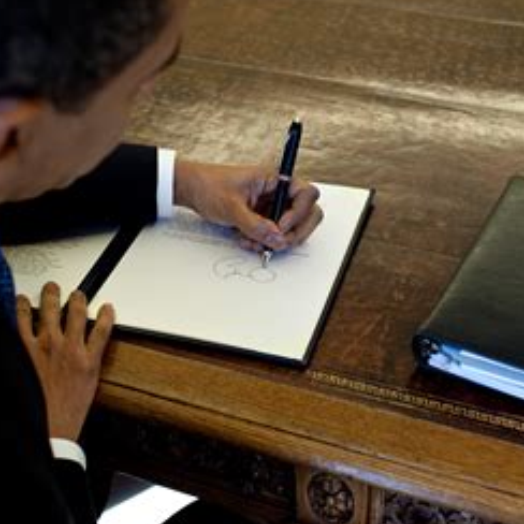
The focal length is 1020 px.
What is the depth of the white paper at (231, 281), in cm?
103.5
